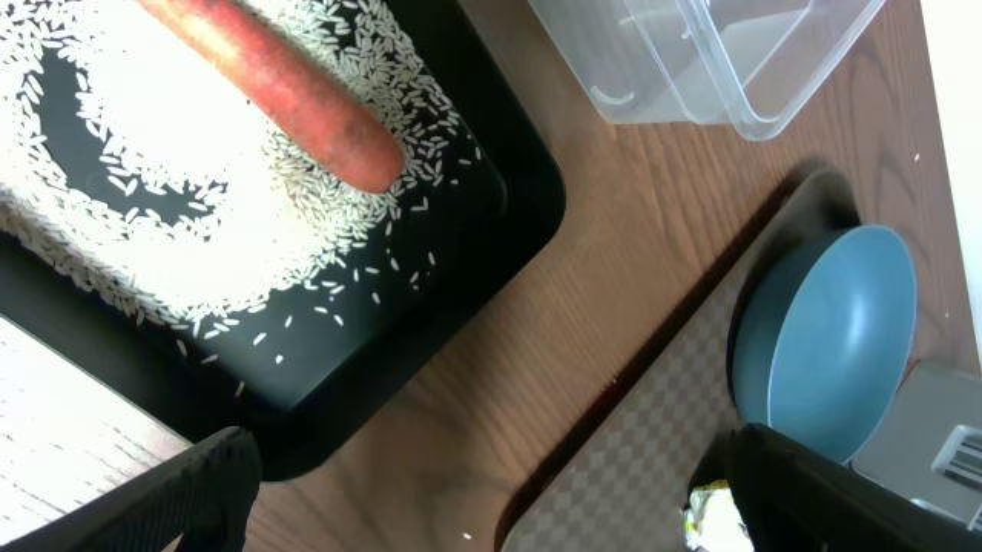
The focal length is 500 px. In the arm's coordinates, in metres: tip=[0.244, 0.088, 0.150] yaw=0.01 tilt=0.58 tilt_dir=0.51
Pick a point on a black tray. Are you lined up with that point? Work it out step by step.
Black tray: at (301, 419)
Going straight down, the gripper lands at: (323, 292)
Offset right in the picture ≈ -0.016 m
Offset up in the picture ≈ -0.056 m
Picture right, in the arm's axes = (cos(yaw), sin(yaw)) = (cos(0.01), sin(0.01)) = (1.000, 0.010)
Picture up, in the arm's axes = (-sin(yaw), cos(yaw)) = (-0.010, 1.000)
Move = offset right × picture right + offset up × picture up = -0.016 × (1.000, 0.010) + (-0.056) × (-0.010, 1.000) = (-0.015, -0.056) m
Goal = tip + move = (0.244, 0.088) + (-0.015, -0.056) = (0.229, 0.032) m
Length of the move = √((-0.015)² + (-0.056)²) = 0.058 m
Lined up (within 0.02 m)? 0.058 ≥ 0.02, so no
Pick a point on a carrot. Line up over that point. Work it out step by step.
Carrot: at (329, 123)
Going straight down, the gripper lands at: (323, 292)
Offset right in the picture ≈ 0.000 m
Offset up in the picture ≈ 0.072 m
Picture right, in the arm's axes = (cos(yaw), sin(yaw)) = (cos(0.01), sin(0.01)) = (1.000, 0.010)
Picture up, in the arm's axes = (-sin(yaw), cos(yaw)) = (-0.010, 1.000)
Move = offset right × picture right + offset up × picture up = 0.000 × (1.000, 0.010) + 0.072 × (-0.010, 1.000) = (-0.001, 0.072) m
Goal = tip + move = (0.244, 0.088) + (-0.001, 0.072) = (0.243, 0.160) m
Length of the move = √((-0.001)² + 0.072²) = 0.072 m
Already lined up (within 0.02 m)? 0.072 ≥ 0.02, so no
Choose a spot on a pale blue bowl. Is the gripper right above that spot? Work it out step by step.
Pale blue bowl: at (830, 316)
Going straight down, the gripper lands at: (323, 292)
Offset right in the picture ≈ 0.415 m
Offset up in the picture ≈ -0.062 m
Picture right, in the arm's axes = (cos(yaw), sin(yaw)) = (cos(0.01), sin(0.01)) = (1.000, 0.010)
Picture up, in the arm's axes = (-sin(yaw), cos(yaw)) = (-0.010, 1.000)
Move = offset right × picture right + offset up × picture up = 0.415 × (1.000, 0.010) + (-0.062) × (-0.010, 1.000) = (0.416, -0.058) m
Goal = tip + move = (0.244, 0.088) + (0.416, -0.058) = (0.660, 0.030) m
Length of the move = √(0.416² + (-0.058)²) = 0.420 m
Lined up (within 0.02 m)? 0.420 ≥ 0.02, so no
